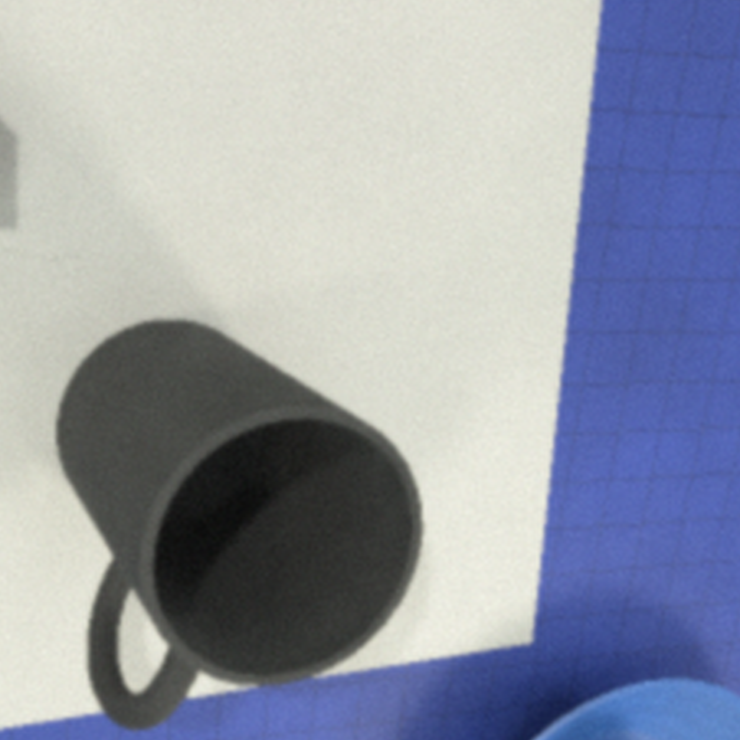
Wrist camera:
Q: Which is closer to the camera if you compare point (x=499, y=604) and the mug located at (x=240, y=528)? Tell me briefly.
A: The mug located at (x=240, y=528) is in front.
Q: What's the camera's distance to point (x=315, y=591)? I need it in mm. Tell me briefly.
A: Maybe 293 mm.
Q: What's the spatial distance between point (x=365, y=361) and the mug located at (x=240, y=528)? I need it in mm. Tell me briefly.
A: approx 73 mm
Q: Looking at this photo, what's the depth of point (x=168, y=14)? I need it in mm. Tell me briefly.
A: Looks like 317 mm.
Q: Straight-line distance, point (x=168, y=14) to point (x=499, y=604)? I need it in mm. Tell me briefly.
A: Roughly 242 mm in a straight line.
Q: Please compare point (x=365, y=361) and point (x=306, y=528) and say which is nearer to the camera. Tell me briefly.
A: Point (x=306, y=528) is closest.
Q: Depth of point (x=682, y=11) from the viewer? I need it in mm. Tell me briefly.
A: 395 mm from the camera.
